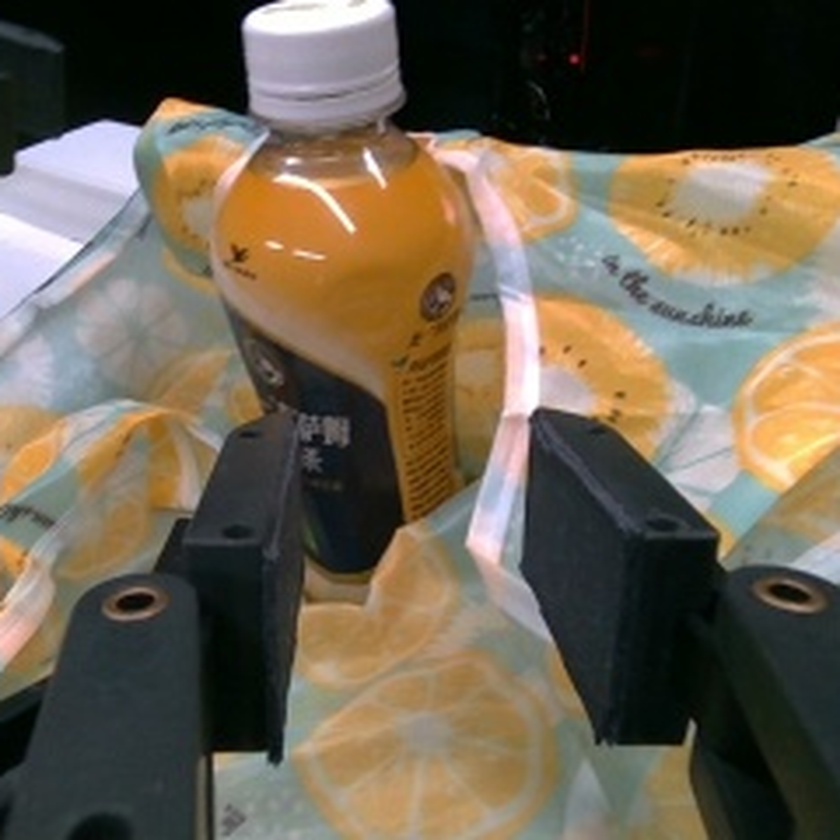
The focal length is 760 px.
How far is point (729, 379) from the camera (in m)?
0.155
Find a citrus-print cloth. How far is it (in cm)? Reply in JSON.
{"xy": [768, 306], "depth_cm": 16.1}
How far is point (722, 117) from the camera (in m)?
1.811
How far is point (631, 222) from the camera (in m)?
0.175
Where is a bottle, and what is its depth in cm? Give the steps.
Pixel: (341, 250)
Opposite edges: (232, 325), (470, 253)
Size in pixels = √((470 - 232)² + (325 - 253)²) = 249 px
Actual size ≈ 5.5 cm
Depth = focal length × actual size / size in pixels = 760 × 5.5 / 249 = 16.8 cm
